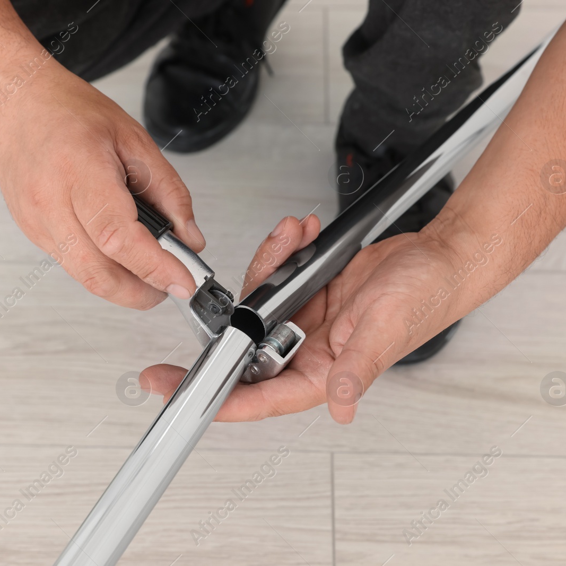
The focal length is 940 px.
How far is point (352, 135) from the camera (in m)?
0.850
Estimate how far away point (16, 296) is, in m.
0.817
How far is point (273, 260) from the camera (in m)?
0.631
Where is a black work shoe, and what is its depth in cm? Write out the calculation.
Pixel: (412, 220)
Edge pixels: (341, 129), (446, 343)
Size in pixels = √((446 - 341)² + (343 - 129)²) = 238 px
Actual size ≈ 21.5 cm
Distance from the camera = focal length × actual size / size in pixels = 940 × 21.5 / 238 = 84.9 cm
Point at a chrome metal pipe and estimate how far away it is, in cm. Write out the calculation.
Pixel: (385, 203)
Edge pixels: (245, 325), (553, 32)
Size in pixels = √((553 - 245)² + (325 - 32)²) = 425 px
Actual size ≈ 31.0 cm
Distance from the camera = focal length × actual size / size in pixels = 940 × 31.0 / 425 = 68.6 cm
